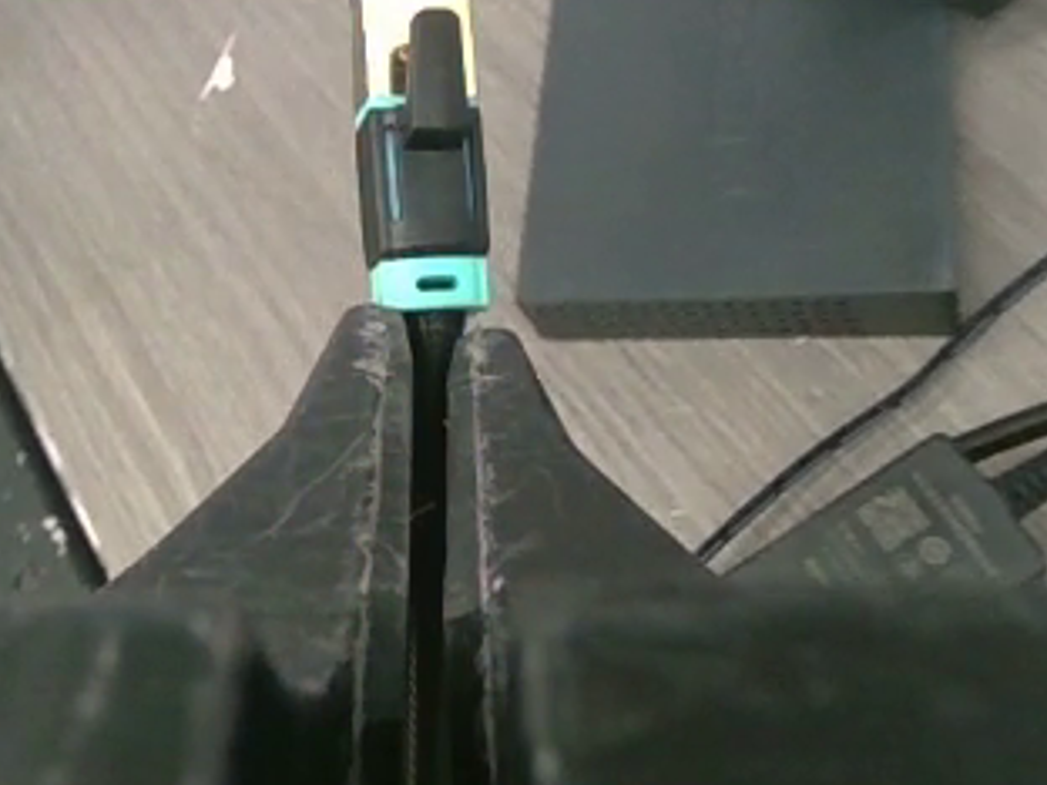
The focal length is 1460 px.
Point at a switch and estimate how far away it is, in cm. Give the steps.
Pixel: (743, 31)
Edge pixels: (545, 58), (954, 58)
Size in the image = 954 − 545 = 409 px
Real size ≈ 9.9 cm
Distance from the camera = focal length × real size ÷ size in the image = 1460 × 9.9 ÷ 409 = 35.3 cm
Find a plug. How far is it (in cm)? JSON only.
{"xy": [417, 82], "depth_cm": 14.2}
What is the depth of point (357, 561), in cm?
8.4
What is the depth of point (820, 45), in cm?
34.6
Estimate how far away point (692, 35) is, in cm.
35.9
